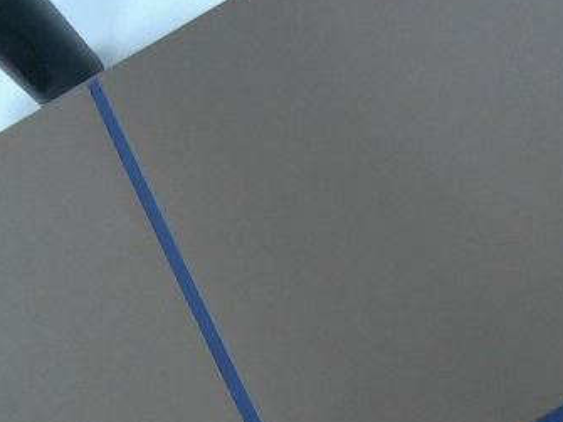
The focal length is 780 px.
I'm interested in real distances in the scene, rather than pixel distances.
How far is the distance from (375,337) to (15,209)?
29.6cm

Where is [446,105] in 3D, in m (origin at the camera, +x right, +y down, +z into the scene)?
(0.118, -0.076, 0.559)

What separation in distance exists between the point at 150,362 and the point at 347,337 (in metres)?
0.138

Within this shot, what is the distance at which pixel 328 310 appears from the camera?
1.716ft

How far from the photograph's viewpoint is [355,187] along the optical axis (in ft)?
1.814

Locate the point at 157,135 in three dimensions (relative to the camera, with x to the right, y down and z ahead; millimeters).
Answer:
(-92, -56, 613)

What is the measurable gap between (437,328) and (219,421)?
0.514ft

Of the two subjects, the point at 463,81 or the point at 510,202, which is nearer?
the point at 510,202

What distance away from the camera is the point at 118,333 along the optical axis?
1.830ft

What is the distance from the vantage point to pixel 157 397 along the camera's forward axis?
0.532m

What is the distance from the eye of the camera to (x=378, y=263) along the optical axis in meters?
0.527

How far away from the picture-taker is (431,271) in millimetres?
514

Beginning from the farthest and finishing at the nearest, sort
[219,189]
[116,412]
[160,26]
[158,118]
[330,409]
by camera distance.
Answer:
1. [160,26]
2. [158,118]
3. [219,189]
4. [116,412]
5. [330,409]

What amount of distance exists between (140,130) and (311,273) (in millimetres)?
183

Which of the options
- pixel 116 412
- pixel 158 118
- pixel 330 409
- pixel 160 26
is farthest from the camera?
pixel 160 26

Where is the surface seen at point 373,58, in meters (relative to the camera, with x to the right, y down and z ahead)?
(0.069, -0.113, 0.590)

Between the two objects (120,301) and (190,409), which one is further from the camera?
(120,301)

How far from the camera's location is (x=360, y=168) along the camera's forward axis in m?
0.558

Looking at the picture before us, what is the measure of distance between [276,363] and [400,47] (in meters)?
0.250

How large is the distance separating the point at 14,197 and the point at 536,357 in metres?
0.405

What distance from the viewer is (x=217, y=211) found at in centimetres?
57.5

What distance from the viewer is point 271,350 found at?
1.715 feet
